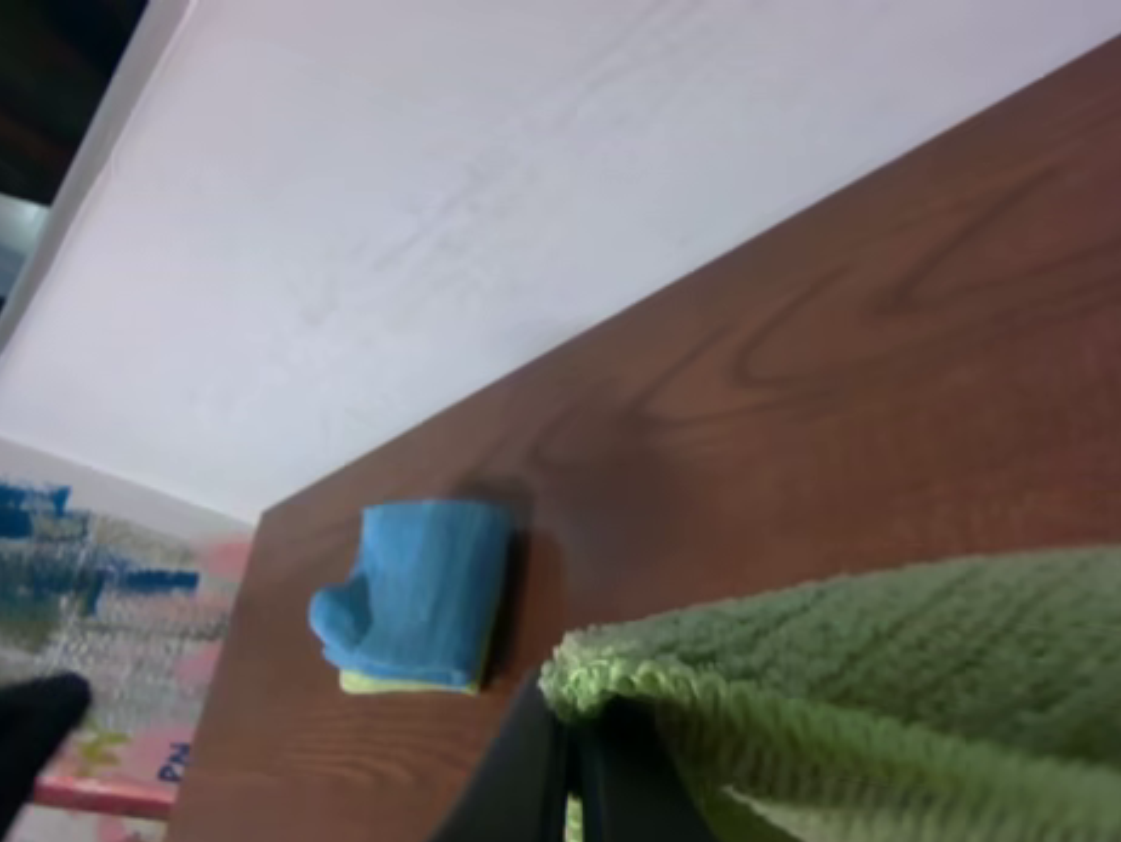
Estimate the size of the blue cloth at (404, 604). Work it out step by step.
Real size: about 13.0 cm
Endpoints: (393, 678), (421, 503)
Size in pixels = sqrt((421 - 393)^2 + (678 - 503)^2) = 177 px
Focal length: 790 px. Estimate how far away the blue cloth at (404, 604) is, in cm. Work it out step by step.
Distance from the camera = focal length * real size / size in pixels = 790 * 13.0 / 177 = 58.0 cm
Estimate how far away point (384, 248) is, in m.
0.670
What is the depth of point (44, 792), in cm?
105.6
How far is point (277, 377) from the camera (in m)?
0.882
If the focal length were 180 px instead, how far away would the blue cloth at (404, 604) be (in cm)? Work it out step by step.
Distance from the camera = focal length * real size / size in pixels = 180 * 13.0 / 177 = 13.2 cm
